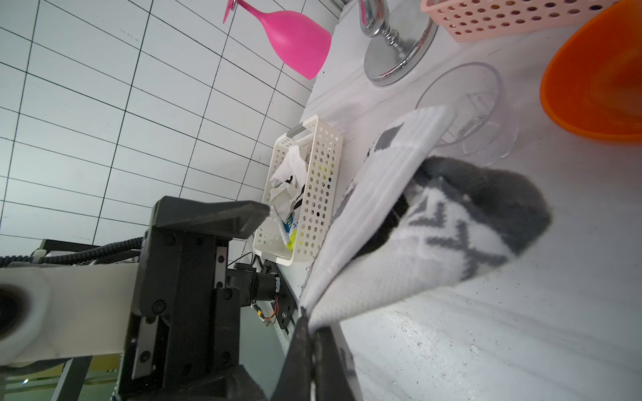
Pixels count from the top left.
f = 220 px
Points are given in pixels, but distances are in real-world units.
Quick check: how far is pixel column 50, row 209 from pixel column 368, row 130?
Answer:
80.5 cm.
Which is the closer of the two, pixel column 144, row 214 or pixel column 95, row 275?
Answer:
Pixel column 95, row 275.
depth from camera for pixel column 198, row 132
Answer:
66.6 cm.
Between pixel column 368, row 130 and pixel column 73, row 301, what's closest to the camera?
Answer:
Pixel column 73, row 301.
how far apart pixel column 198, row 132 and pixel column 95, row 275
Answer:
62.4 cm.
